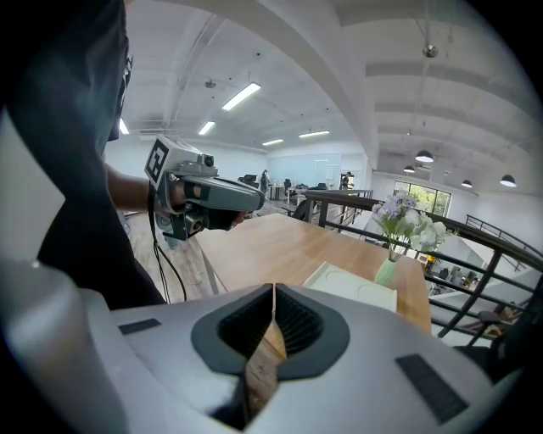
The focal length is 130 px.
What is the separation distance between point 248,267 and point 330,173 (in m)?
5.443

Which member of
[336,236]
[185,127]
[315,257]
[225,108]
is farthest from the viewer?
[185,127]

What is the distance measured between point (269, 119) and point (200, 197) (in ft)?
17.535

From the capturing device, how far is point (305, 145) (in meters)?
5.063

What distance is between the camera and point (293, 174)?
5.473m

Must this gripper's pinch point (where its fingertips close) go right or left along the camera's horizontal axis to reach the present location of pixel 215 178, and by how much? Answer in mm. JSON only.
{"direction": "left", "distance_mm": 80}

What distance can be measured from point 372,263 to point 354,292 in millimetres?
348

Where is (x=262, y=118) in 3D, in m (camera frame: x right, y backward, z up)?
(-0.347, -3.916, 3.679)

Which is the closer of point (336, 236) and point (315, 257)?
point (315, 257)

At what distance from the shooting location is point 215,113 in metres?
3.265

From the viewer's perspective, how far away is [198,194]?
0.149 metres

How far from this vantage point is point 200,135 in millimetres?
4162

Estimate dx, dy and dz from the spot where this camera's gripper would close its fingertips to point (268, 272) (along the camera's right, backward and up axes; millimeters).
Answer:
(-7, -358, -149)

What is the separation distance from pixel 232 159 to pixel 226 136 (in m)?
1.088

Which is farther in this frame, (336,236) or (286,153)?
(286,153)

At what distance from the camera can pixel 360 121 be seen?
1582 mm

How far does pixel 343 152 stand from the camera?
4401 millimetres

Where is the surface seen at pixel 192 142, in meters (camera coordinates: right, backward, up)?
(-3.130, -4.084, 3.011)

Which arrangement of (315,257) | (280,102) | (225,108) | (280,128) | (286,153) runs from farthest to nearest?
1. (286,153)
2. (280,128)
3. (280,102)
4. (225,108)
5. (315,257)

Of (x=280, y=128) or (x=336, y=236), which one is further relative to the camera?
(x=280, y=128)

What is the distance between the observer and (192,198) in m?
0.155

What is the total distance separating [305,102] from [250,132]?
2.852 meters

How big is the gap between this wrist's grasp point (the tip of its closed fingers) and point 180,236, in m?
0.157

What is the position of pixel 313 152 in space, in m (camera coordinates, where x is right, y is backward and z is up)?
(1.775, -4.979, 2.902)

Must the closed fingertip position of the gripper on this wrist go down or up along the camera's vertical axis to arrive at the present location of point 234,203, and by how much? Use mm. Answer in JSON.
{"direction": "up", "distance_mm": 72}

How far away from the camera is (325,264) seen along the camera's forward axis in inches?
15.22

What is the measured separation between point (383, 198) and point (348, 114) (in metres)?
4.916
